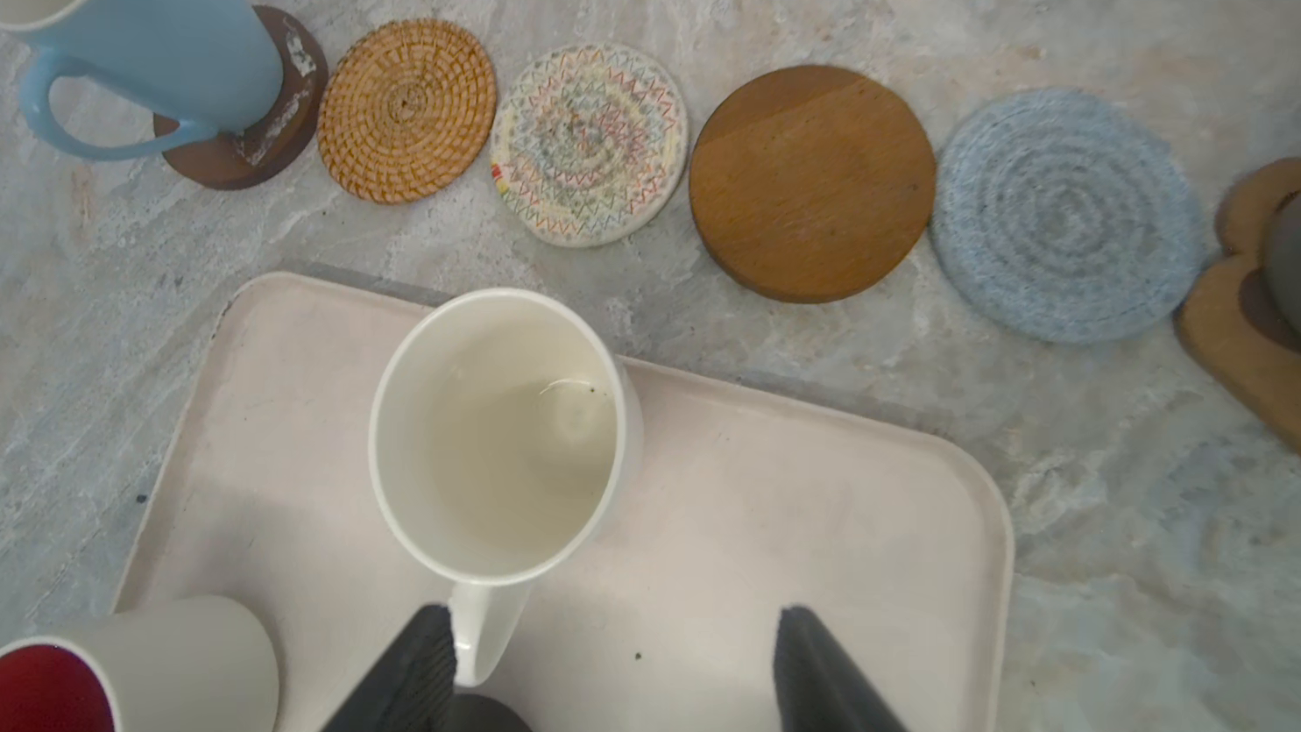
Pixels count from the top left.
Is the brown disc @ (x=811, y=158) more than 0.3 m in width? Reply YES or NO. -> NO
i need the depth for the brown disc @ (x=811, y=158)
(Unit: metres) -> Roughly 0.274 m.
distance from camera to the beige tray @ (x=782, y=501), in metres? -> Roughly 0.250 m from the viewpoint.
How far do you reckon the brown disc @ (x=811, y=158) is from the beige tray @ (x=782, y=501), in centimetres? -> Approximately 14.6 cm.
